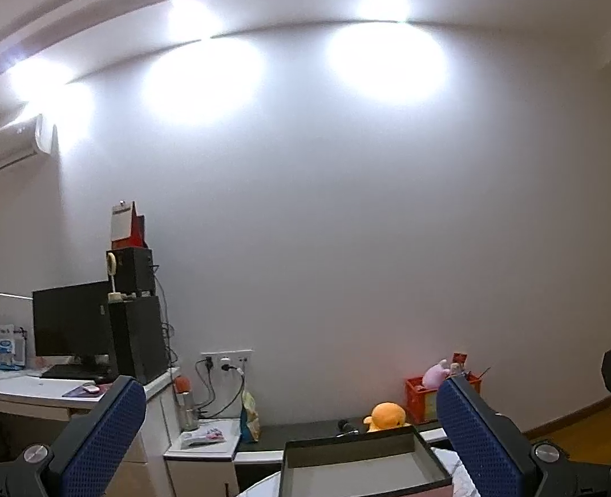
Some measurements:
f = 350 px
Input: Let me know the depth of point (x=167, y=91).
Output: 173.3 centimetres
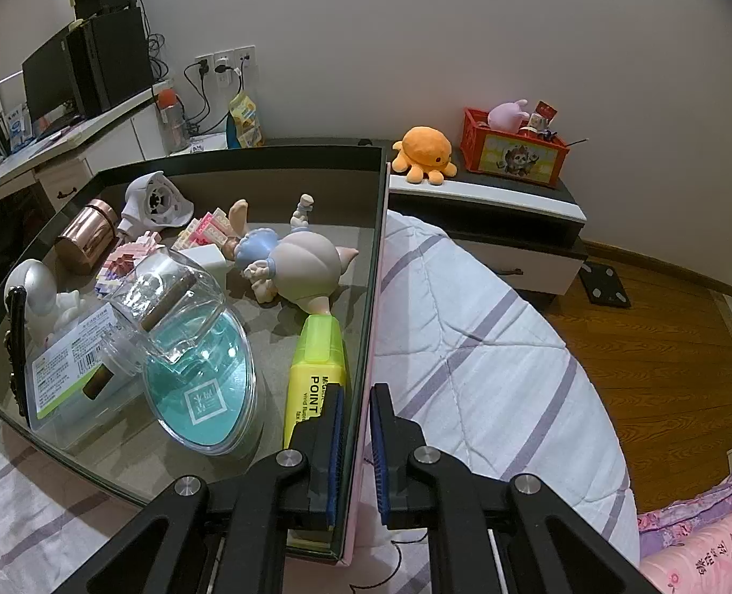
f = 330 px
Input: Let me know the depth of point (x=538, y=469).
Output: 12.4 centimetres
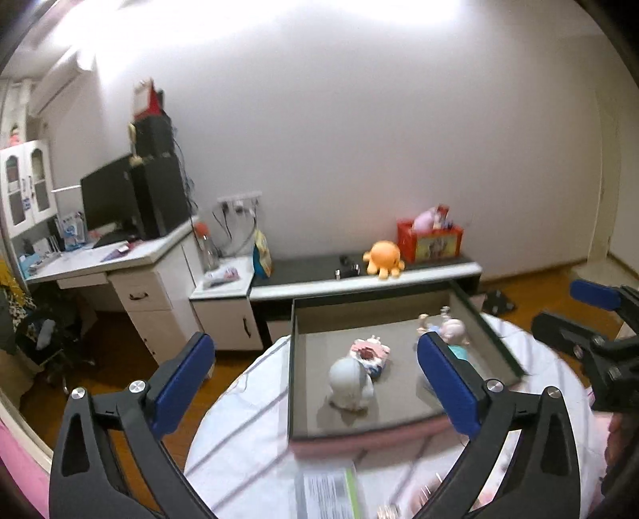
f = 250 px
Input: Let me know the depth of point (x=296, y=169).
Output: 118.6 centimetres
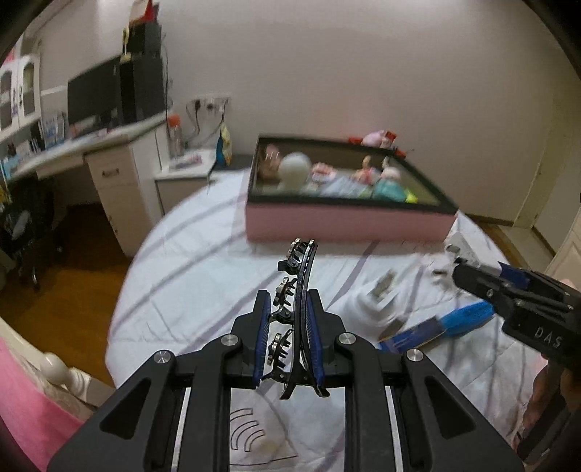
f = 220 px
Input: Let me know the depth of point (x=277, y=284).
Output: 19.9 centimetres
